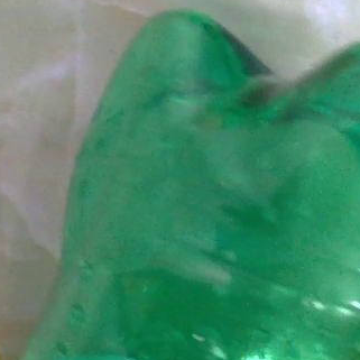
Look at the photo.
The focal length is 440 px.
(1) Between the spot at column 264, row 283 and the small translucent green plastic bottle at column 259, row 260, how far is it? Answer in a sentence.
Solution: The spot at column 264, row 283 lies at a distance from the small translucent green plastic bottle at column 259, row 260 of about 0.3 centimetres.
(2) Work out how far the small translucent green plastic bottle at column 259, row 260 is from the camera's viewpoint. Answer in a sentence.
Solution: Seen from the camera, the small translucent green plastic bottle at column 259, row 260 lies at a depth of 6.8 centimetres.
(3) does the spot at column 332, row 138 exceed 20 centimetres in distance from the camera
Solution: no
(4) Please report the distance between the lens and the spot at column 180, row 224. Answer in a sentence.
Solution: The camera sees the spot at column 180, row 224 at a depth of 7.1 centimetres.
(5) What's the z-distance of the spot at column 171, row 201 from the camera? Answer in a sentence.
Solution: The spot at column 171, row 201 lies at roughly 7.3 centimetres from the camera.
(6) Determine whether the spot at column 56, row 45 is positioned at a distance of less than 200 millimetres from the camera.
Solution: yes
